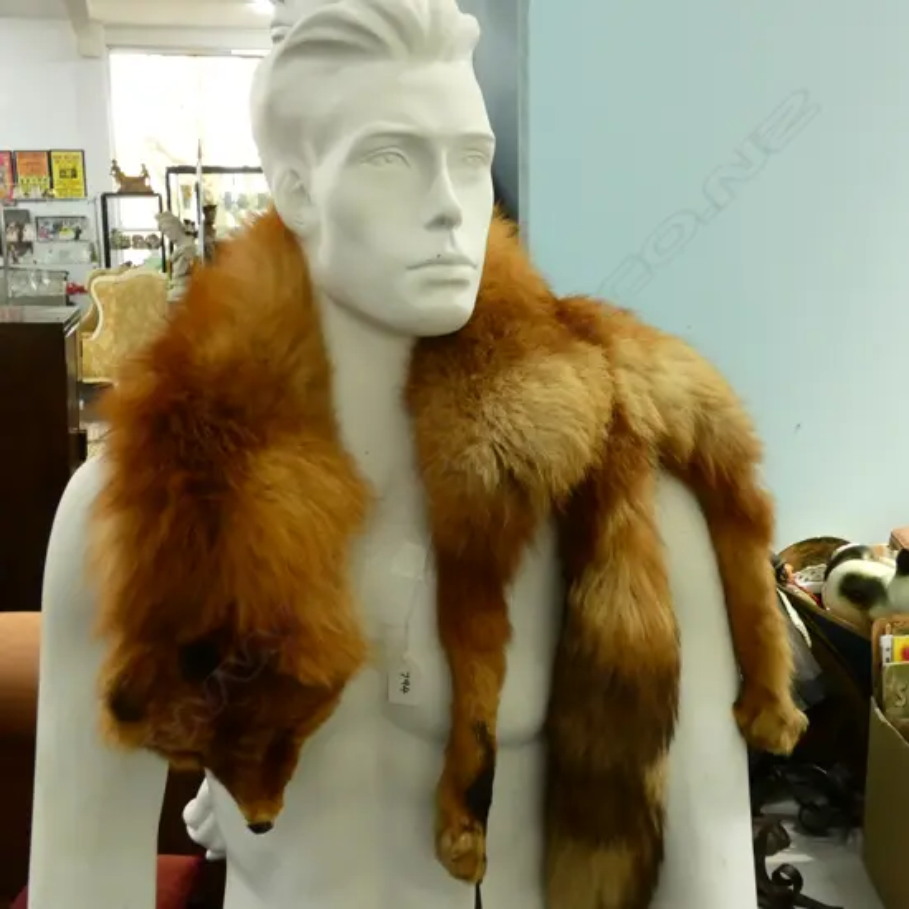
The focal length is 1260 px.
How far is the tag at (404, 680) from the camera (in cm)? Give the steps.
Opposite edges: (405, 655), (405, 705)
Real size ≈ 3.4 cm
Size in pixels = 705 - 655 = 50 px
Distance = focal length * real size / size in pixels = 1260 * 3.4 / 50 = 85.7 cm
